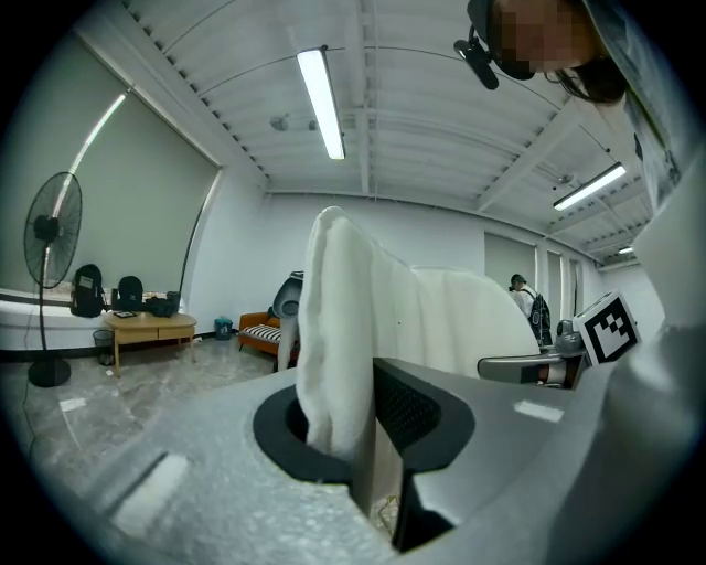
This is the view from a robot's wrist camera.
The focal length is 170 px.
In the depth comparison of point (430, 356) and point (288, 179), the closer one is point (430, 356).
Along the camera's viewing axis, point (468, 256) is 2.4 metres out.
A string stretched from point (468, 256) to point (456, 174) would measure 1.3 metres.
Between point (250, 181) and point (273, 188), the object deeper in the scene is point (273, 188).
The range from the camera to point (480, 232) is 2.5 metres.
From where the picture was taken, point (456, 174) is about 1.9 metres away.
